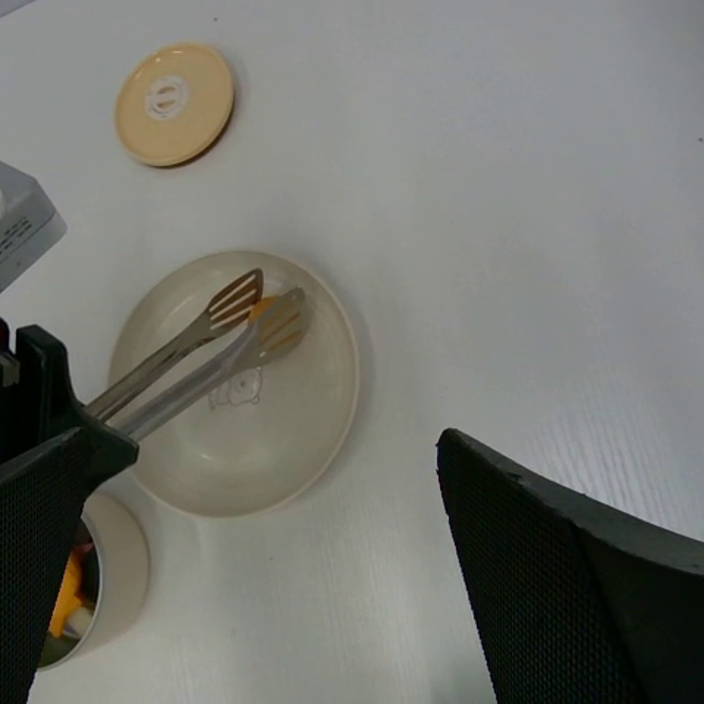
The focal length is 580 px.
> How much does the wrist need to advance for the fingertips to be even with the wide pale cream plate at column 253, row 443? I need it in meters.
0.141 metres
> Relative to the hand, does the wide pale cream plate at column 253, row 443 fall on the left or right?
left
